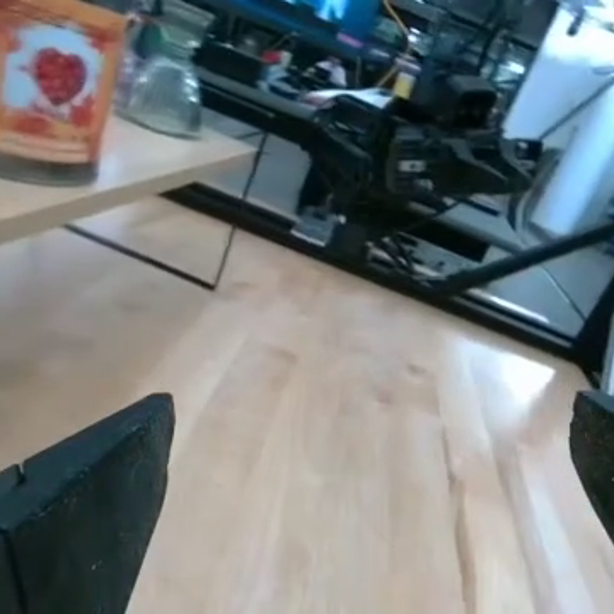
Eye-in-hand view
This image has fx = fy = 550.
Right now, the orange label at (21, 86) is 0.200 metres from the gripper tips.
